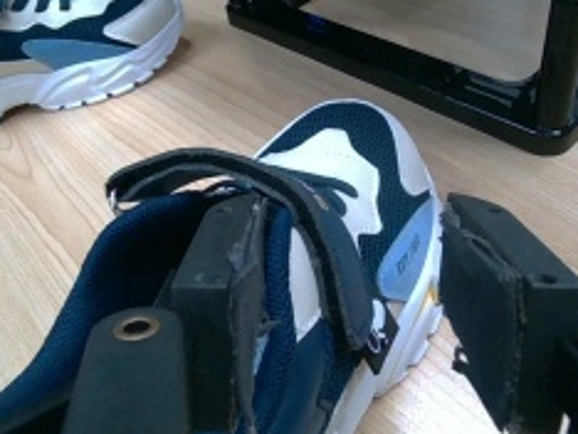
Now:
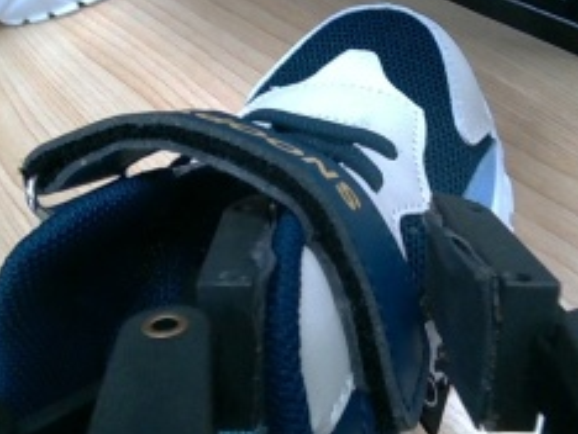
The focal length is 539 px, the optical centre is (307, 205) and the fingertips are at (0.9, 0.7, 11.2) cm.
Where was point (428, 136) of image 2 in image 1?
[381, 187]
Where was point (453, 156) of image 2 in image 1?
[398, 201]
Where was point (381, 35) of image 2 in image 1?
[350, 120]
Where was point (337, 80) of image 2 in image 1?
[316, 148]
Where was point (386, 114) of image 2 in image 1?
[352, 171]
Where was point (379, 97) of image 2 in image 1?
[347, 160]
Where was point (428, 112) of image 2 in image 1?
[381, 171]
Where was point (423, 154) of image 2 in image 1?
[376, 197]
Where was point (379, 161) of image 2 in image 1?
[345, 198]
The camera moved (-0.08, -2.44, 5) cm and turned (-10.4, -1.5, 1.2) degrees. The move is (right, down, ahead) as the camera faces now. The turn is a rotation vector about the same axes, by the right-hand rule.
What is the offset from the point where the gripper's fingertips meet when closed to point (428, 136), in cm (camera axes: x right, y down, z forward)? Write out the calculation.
Match in image 1: (381, 187)
Lens distortion: small
Corrected for the turn = (381, 187) rotated by (10.4, 1.5, -1.2) degrees = (396, 85)
Parallax in y = 85 − 136 = -51 px
Pixels from centre = 85 − 205 = -120 px
Depth = (focal length × move down − pixels from centre × move ahead) ÷ parallax = (539 × (-2.44) − (-120) × 5) ÷ (-51) = (-1315.16 − (-600)) ÷ (-51) = -715.16 ÷ (-51) = 14.0 cm
Right of the camera = (x − centre x) × depth ÷ focal length = (428 − 307) × 14.0 ÷ 539 = 3.1 cm
Down from the camera = (y − centre y) × depth ÷ focal length = (136 − 205) × 14.0 ÷ 539 = -1.8 cm
From the fingertips = (right, down, depth) − fingertips = (3.1, -1.8, 14.0) − (0.9, 0.7, 11.2) = (2.2, -2.5, 2.8) cm
Would closing now pinch that exact spot? no
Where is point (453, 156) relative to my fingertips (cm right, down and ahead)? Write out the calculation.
Match in image 1: (398, 201)
Lens distortion: small
Corrected for the turn = (398, 201) rotated by (10.4, 1.5, -1.2) degrees = (413, 100)
Parallax in y = 100 − 156 = -56 px
Pixels from centre = 100 − 205 = -105 px
Depth = (focal length × move down − pixels from centre × move ahead) ÷ parallax = (539 × (-2.44) − (-105) × 5) ÷ (-56) = (-1315.16 − (-525)) ÷ (-56) = -790.16 ÷ (-56) = 14.1 cm
Right of the camera = (x − centre x) × depth ÷ focal length = (453 − 307) × 14.1 ÷ 539 = 3.8 cm
Down from the camera = (y − centre y) × depth ÷ focal length = (156 − 205) × 14.1 ÷ 539 = -1.3 cm
From the fingertips = (right, down, depth) − fingertips = (3.8, -1.3, 14.1) − (0.9, 0.7, 11.2) = (2.9, -2.0, 2.9) cm
Would closing now pinch that exact spot? no
